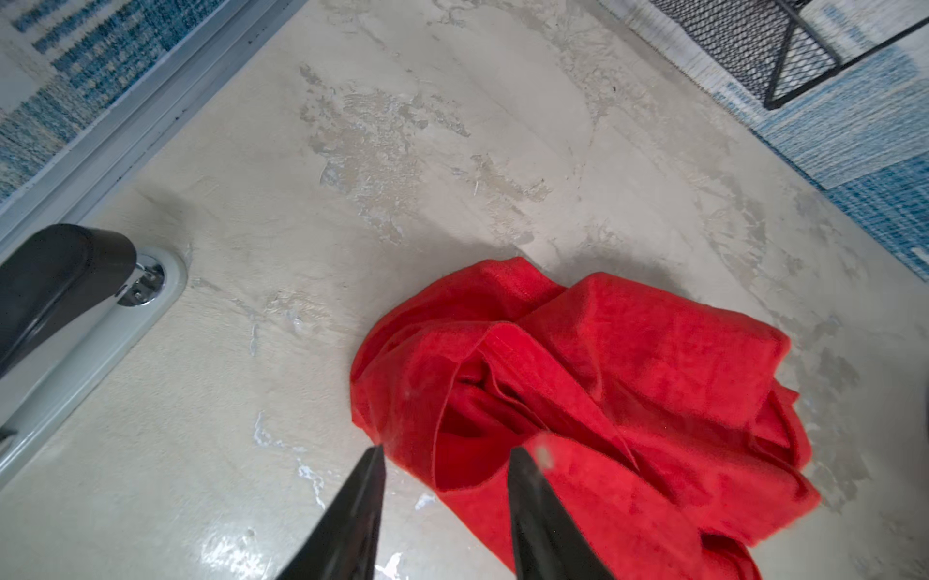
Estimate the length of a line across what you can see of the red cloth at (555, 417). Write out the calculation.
Actual size ≈ 31.5 cm
Endpoints: (351, 395), (809, 445)
Size in the image = √((809 - 351)² + (445 - 395)²) = 461 px
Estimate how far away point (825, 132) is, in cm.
36.9
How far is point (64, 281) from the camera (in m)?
0.136
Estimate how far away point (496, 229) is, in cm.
26.1
